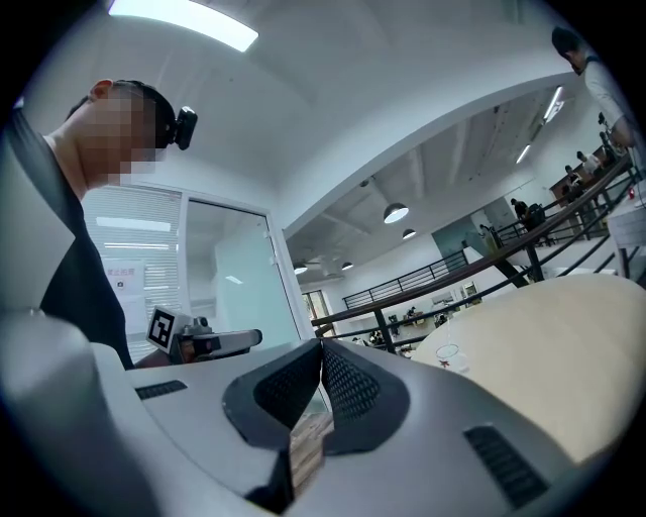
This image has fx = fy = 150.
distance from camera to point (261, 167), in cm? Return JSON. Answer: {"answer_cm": 206}
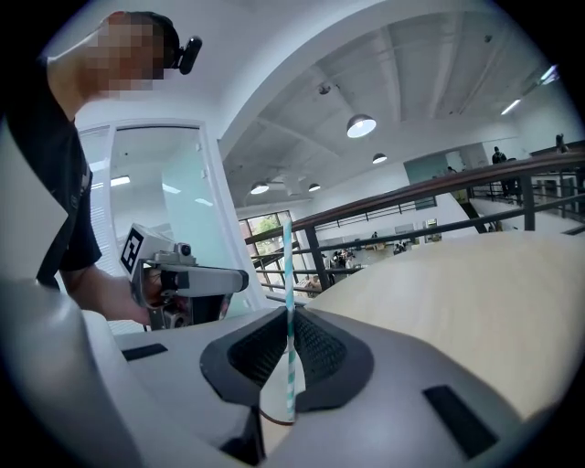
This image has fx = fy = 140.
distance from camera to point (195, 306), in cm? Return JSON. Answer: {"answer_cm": 16}
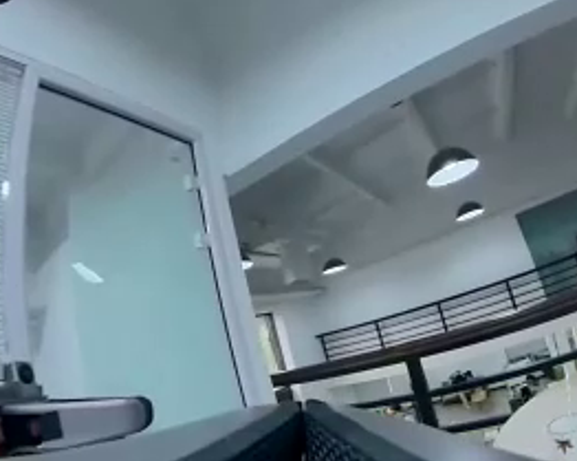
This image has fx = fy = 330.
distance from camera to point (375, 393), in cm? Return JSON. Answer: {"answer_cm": 708}
